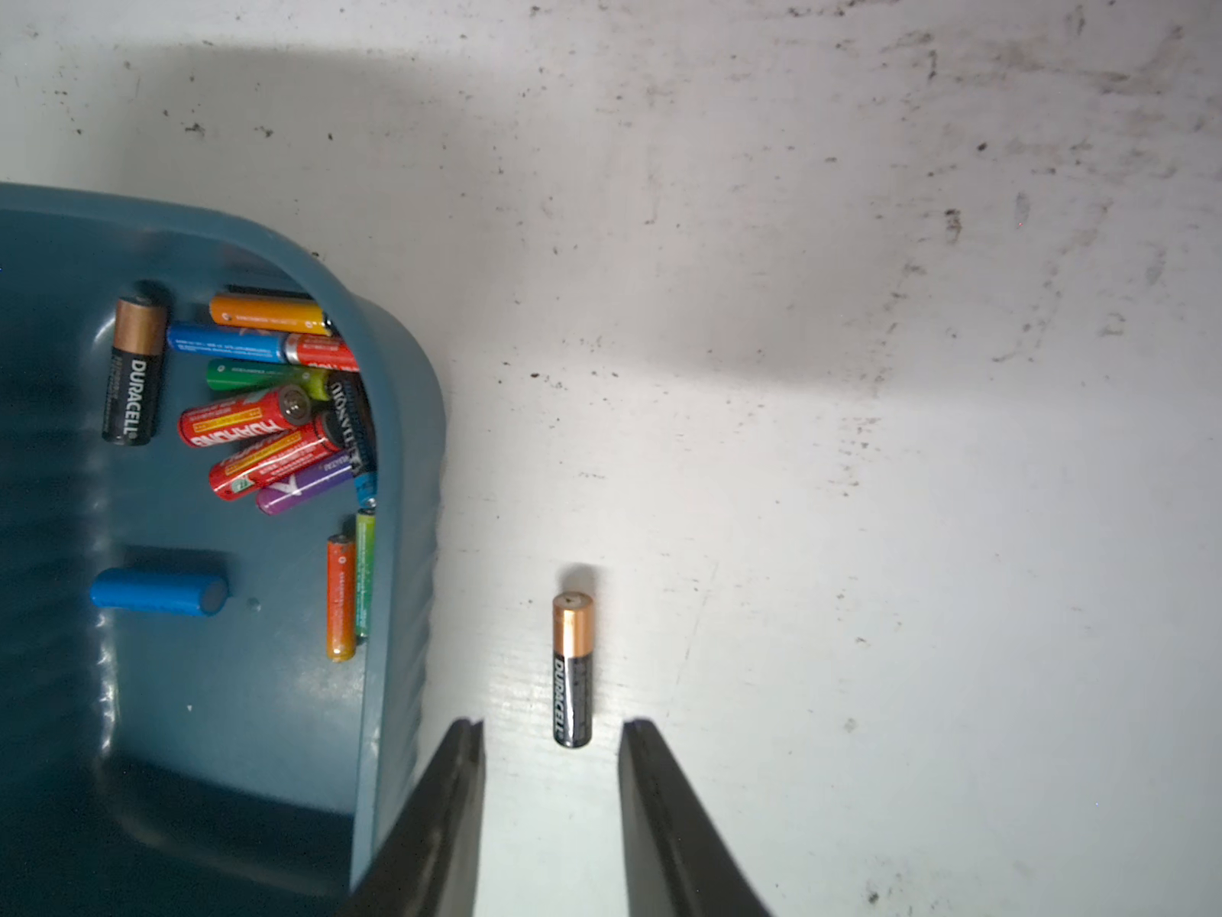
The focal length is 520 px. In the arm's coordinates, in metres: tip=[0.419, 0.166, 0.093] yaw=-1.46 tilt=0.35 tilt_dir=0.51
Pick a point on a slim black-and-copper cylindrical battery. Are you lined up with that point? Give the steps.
Slim black-and-copper cylindrical battery: at (570, 606)
Spot straight below the gripper: (574, 577)
Gap right in the picture ≈ -0.001 m
Gap up in the picture ≈ -0.006 m
Picture right, in the arm's axes = (cos(yaw), sin(yaw)) = (cos(-1.46), sin(-1.46)) = (0.111, -0.994)
Picture up, in the arm's axes = (-sin(yaw), cos(yaw)) = (0.994, 0.111)
Move = gap right * picture right + gap up * picture up = -0.001 * (0.111, -0.994) + (-0.006) * (0.994, 0.111) = (-0.006, 0.000) m
New position = tip + move = (0.419, 0.166) + (-0.006, 0.000) = (0.413, 0.166) m
Length of the move = sqrt((-0.006)^2 + 0.000^2) = 0.006 m
Lined up (within 0.02 m)? 0.006 < 0.02, so yes
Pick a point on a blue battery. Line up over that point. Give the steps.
Blue battery: at (178, 594)
Spot straight below the gripper: (574, 577)
Gap right in the picture ≈ -0.143 m
Gap up in the picture ≈ -0.010 m
Picture right, in the arm's axes = (cos(yaw), sin(yaw)) = (cos(-1.46), sin(-1.46)) = (0.111, -0.994)
Picture up, in the arm's axes = (-sin(yaw), cos(yaw)) = (0.994, 0.111)
Move = gap right * picture right + gap up * picture up = -0.143 * (0.111, -0.994) + (-0.010) * (0.994, 0.111) = (-0.026, 0.141) m
New position = tip + move = (0.419, 0.166) + (-0.026, 0.141) = (0.393, 0.307) m
Length of the move = sqrt((-0.026)^2 + 0.141^2) = 0.143 m
Lined up before the move (within 0.02 m)? 0.143 >= 0.02, so no
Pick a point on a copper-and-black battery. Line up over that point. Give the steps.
Copper-and-black battery: at (133, 393)
Spot straight below the gripper: (574, 577)
Gap right in the picture ≈ -0.156 m
Gap up in the picture ≈ 0.057 m
Picture right, in the arm's axes = (cos(yaw), sin(yaw)) = (cos(-1.46), sin(-1.46)) = (0.111, -0.994)
Picture up, in the arm's axes = (-sin(yaw), cos(yaw)) = (0.994, 0.111)
Move = gap right * picture right + gap up * picture up = -0.156 * (0.111, -0.994) + 0.057 * (0.994, 0.111) = (0.039, 0.161) m
New position = tip + move = (0.419, 0.166) + (0.039, 0.161) = (0.458, 0.327) m
Length of the move = sqrt(0.039^2 + 0.161^2) = 0.166 m
Lined up before the move (within 0.02 m)? 0.166 >= 0.02, so no
